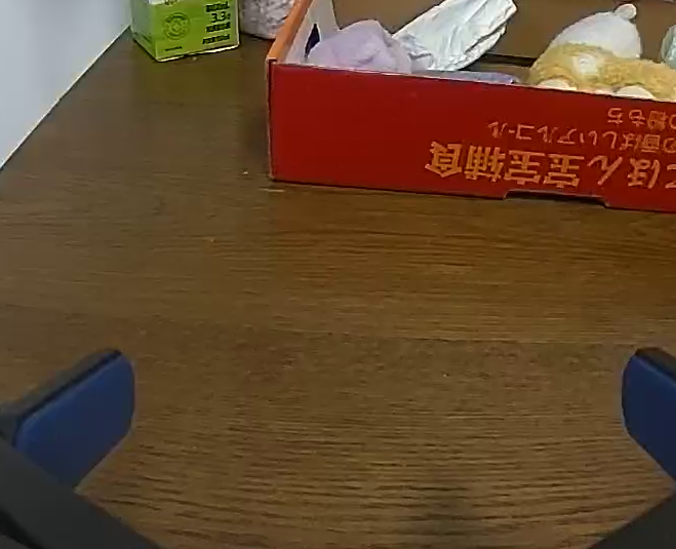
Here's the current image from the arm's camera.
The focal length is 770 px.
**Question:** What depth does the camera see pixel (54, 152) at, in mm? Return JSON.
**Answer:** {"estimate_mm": 448}

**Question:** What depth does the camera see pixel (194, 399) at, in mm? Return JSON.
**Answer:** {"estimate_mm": 293}

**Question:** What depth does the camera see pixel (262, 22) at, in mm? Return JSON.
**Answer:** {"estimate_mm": 606}

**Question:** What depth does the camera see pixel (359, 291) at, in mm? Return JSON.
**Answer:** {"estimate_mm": 352}

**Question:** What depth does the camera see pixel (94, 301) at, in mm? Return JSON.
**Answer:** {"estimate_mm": 338}

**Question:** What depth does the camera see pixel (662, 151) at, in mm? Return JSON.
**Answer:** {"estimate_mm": 387}

